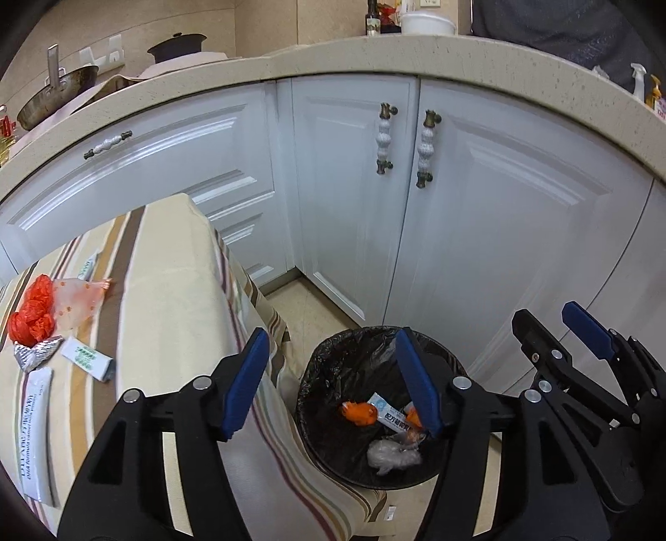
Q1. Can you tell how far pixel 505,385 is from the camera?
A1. 39.0 centimeters

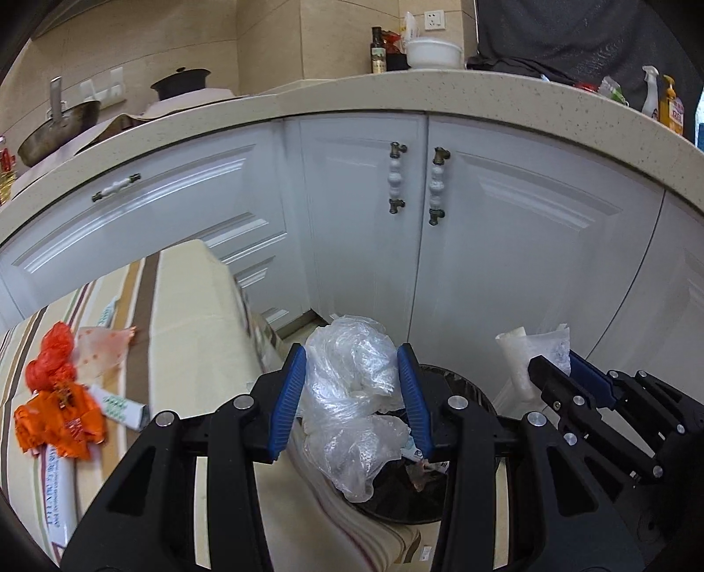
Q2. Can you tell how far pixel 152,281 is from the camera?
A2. 28.6 centimeters

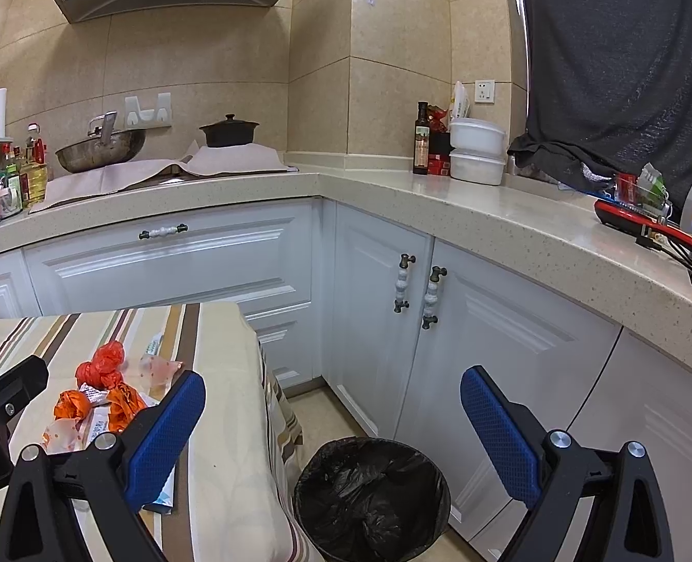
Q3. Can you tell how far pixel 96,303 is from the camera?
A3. 60.3 centimeters

